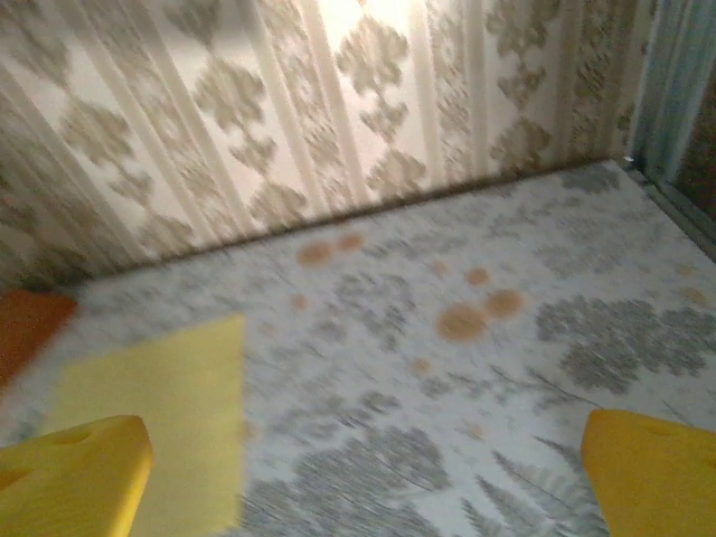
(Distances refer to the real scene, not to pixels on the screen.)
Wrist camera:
What's the spatial distance between pixel (10, 218) and pixel (395, 374)?
Answer: 46.3 centimetres
Estimate depth: pixel (386, 31).
Answer: 39.6 centimetres
distance from camera to pixel (616, 104)?
Answer: 46.4 centimetres
